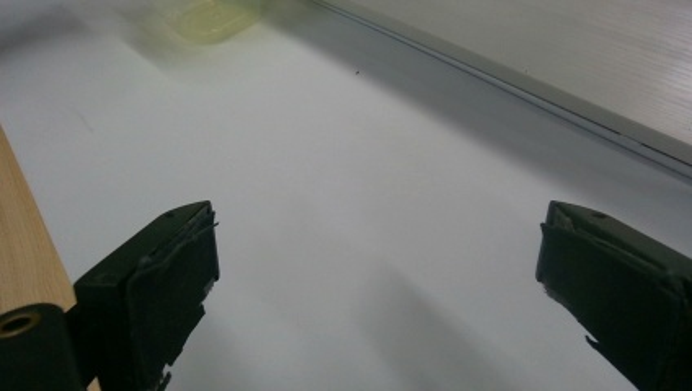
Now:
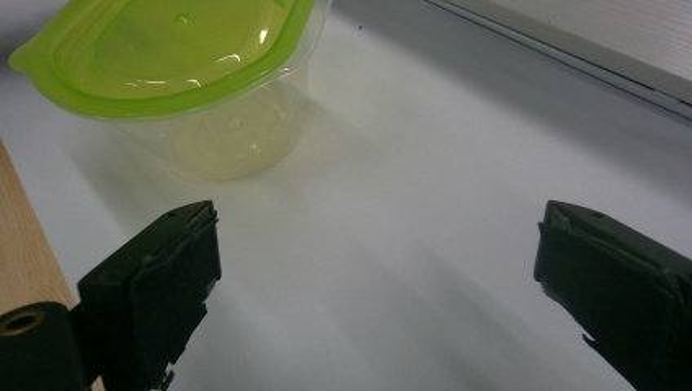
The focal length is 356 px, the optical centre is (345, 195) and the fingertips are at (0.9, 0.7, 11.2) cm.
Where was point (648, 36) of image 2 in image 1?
[615, 88]
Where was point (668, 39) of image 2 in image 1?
[632, 91]
